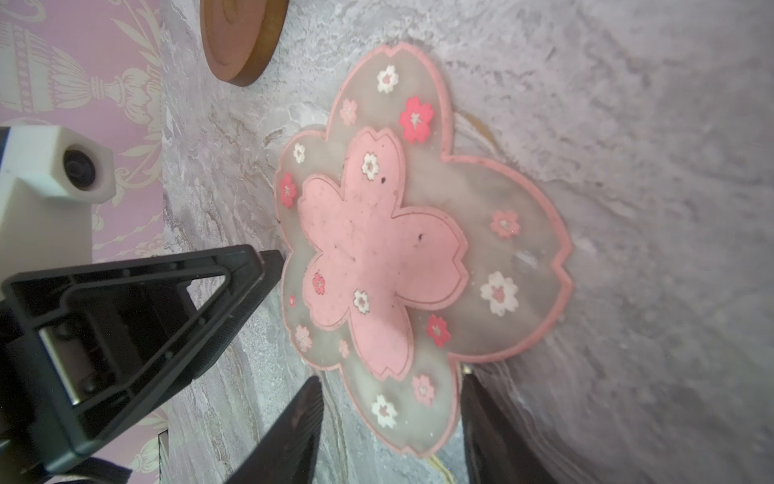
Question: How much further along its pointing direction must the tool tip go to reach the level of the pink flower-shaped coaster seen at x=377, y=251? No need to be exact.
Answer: 4 cm

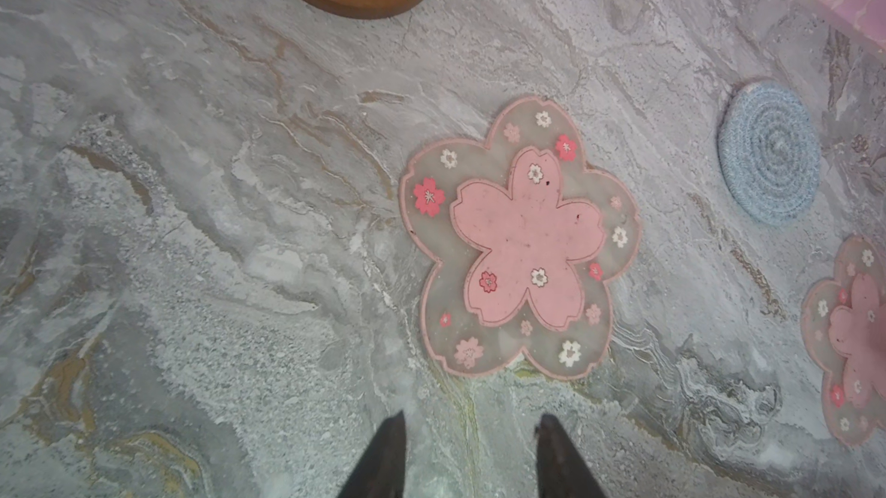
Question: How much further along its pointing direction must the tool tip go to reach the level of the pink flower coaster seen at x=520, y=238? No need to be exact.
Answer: 14 cm

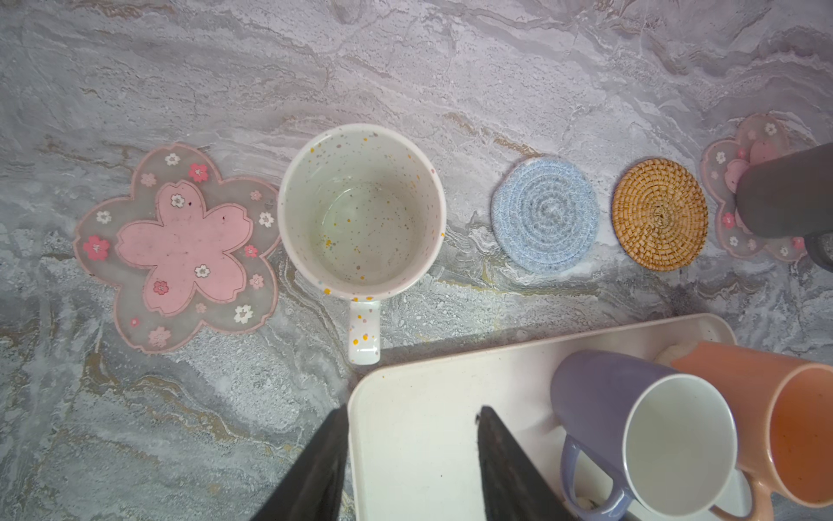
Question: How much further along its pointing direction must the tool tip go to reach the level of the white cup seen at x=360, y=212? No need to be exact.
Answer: 17 cm

